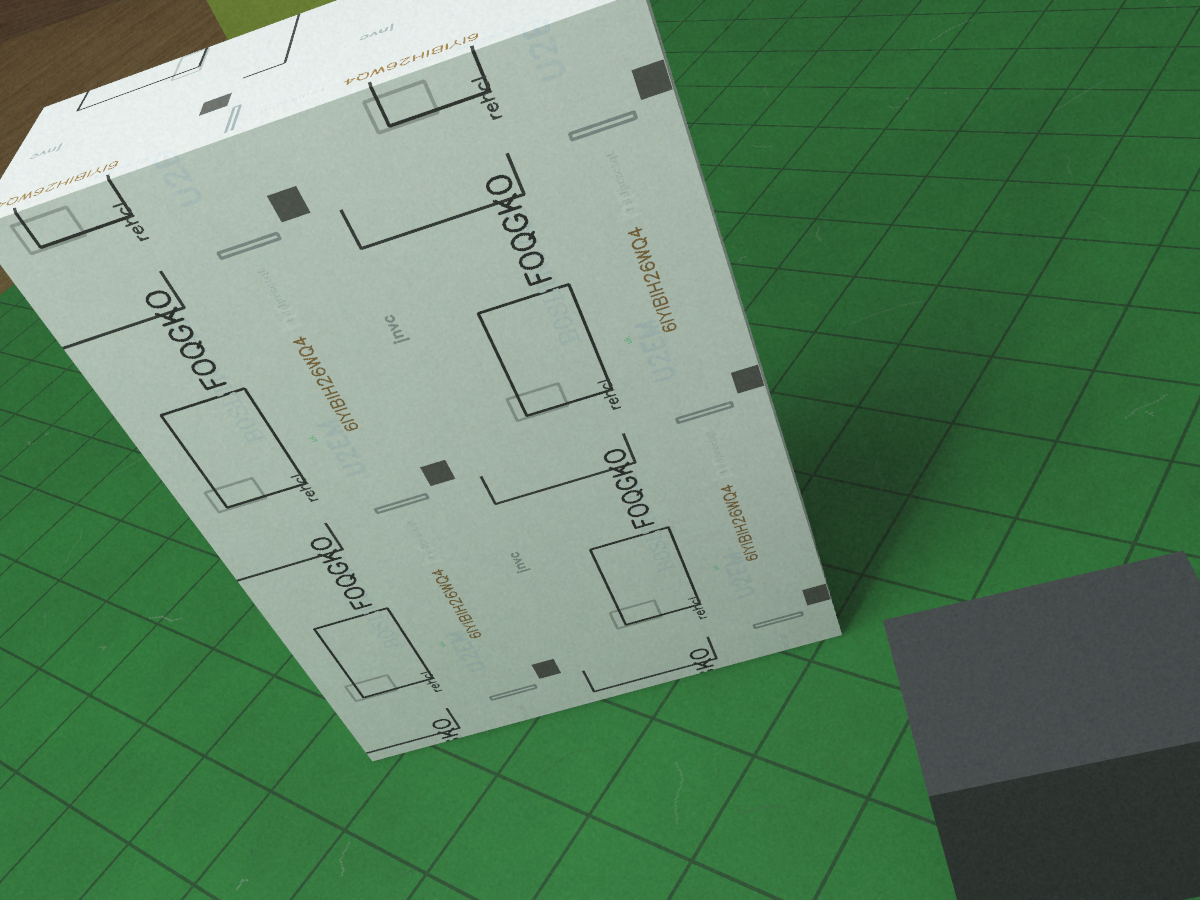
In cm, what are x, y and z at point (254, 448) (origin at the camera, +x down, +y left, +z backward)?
(0.0, 8.8, -32.5)

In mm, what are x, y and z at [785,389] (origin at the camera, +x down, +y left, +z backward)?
(-23, -70, -481)

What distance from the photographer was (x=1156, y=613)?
0.934ft

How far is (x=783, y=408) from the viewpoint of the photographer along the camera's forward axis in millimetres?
473

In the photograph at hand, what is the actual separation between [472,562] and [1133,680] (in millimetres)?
172

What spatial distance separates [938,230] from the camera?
523mm

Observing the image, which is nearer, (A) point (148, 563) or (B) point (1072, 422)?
(B) point (1072, 422)

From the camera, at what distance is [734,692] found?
1.264 feet

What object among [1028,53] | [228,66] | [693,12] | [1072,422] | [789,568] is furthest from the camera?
[693,12]

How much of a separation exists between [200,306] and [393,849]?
0.178 metres

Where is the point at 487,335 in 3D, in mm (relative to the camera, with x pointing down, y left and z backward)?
(-28, 27, -308)

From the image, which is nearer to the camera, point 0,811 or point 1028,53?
point 0,811

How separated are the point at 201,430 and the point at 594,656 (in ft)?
0.445

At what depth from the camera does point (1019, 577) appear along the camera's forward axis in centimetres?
38.3

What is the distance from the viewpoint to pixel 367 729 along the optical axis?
40.0cm

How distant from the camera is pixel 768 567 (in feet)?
1.202

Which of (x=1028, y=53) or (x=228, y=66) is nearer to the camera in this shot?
(x=228, y=66)

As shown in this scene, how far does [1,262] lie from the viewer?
0.286m

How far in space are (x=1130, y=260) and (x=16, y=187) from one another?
376mm

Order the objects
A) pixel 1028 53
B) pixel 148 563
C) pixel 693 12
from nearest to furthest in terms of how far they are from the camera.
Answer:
1. pixel 148 563
2. pixel 1028 53
3. pixel 693 12

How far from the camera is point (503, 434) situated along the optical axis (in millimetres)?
328

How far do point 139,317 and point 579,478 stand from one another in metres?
0.117
